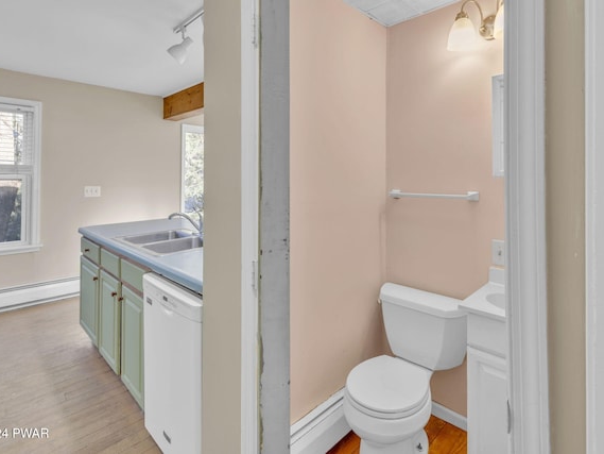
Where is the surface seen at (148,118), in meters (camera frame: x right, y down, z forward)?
(-1.89, -1.33, 4.34)

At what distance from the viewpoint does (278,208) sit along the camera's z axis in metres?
1.09

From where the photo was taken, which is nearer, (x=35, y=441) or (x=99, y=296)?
(x=35, y=441)

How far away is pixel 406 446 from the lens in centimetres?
155

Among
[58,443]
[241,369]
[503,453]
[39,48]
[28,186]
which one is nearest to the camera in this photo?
[241,369]

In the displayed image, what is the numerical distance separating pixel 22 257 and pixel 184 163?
2.03 metres

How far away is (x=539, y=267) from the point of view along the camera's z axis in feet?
1.43

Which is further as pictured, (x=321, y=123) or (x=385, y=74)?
(x=385, y=74)

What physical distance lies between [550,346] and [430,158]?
1.65 m

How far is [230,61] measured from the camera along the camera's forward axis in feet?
3.69

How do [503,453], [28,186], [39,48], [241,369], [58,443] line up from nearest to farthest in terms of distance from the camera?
[241,369] < [503,453] < [58,443] < [39,48] < [28,186]

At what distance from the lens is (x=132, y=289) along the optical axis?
194cm

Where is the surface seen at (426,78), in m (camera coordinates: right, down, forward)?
(0.69, -0.82, 1.92)

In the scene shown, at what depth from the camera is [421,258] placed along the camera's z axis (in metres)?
2.00

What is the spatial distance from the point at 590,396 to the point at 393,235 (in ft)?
5.85

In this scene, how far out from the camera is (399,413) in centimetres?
142

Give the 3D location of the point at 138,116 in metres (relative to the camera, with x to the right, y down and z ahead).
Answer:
(-1.97, -1.33, 4.26)

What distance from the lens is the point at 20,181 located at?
3625 mm

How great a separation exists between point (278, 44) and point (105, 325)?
83.2 inches

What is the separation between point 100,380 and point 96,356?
37 cm

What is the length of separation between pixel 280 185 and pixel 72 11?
221 cm

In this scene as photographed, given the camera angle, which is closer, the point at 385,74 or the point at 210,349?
the point at 210,349

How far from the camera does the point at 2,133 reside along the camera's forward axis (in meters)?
3.49
